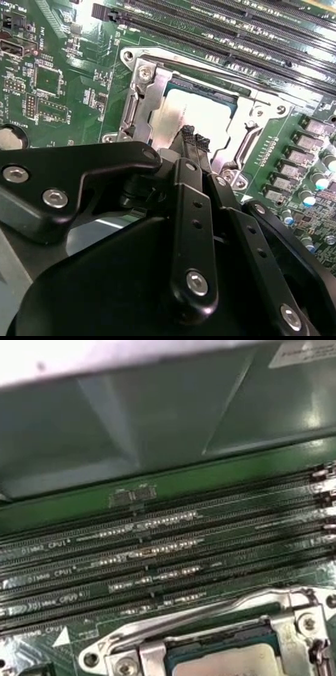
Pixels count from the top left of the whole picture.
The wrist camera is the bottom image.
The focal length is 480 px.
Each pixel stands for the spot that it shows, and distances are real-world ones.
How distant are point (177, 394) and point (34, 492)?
0.352ft

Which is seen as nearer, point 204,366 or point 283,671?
point 204,366

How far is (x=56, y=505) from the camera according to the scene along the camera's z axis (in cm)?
18.2

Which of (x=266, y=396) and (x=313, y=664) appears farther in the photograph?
(x=313, y=664)

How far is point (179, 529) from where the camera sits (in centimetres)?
18.1

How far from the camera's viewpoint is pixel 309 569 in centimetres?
18.2

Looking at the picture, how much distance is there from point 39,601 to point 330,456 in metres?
0.12

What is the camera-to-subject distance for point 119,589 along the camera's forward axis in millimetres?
180

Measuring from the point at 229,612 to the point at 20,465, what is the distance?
92 millimetres

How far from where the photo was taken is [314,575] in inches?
7.15

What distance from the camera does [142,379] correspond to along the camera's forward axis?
76 millimetres

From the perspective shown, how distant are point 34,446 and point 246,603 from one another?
0.10 metres

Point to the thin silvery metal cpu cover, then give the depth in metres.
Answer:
[137, 671], 0.175 metres

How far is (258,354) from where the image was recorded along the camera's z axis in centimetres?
7.4

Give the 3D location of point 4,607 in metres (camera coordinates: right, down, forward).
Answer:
(-0.059, 0.036, 0.179)

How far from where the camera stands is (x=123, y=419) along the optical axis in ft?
0.33

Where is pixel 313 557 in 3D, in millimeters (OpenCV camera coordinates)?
(56, 19, 181)

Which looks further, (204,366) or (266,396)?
(266,396)
